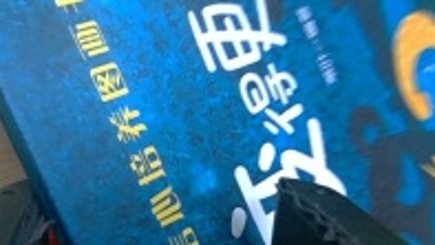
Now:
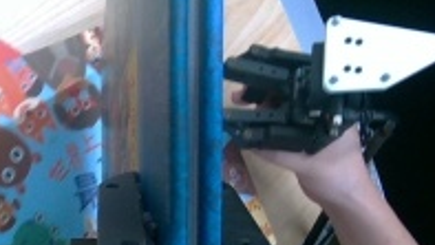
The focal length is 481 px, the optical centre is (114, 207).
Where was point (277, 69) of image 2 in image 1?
out of view
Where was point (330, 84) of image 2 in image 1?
out of view
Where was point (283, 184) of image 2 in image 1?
out of view
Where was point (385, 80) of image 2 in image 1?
out of view
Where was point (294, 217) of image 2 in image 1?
out of view
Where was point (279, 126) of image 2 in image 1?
out of view
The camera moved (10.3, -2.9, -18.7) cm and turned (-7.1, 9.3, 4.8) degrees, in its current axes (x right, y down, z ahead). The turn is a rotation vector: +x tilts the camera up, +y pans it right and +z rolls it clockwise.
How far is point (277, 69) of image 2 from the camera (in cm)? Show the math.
Match in image 1: out of view, so can't triangulate
Estimated depth ≈ 37.7 cm
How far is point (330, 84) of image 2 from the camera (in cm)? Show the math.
Match in image 1: out of view, so can't triangulate
Estimated depth ≈ 32.6 cm
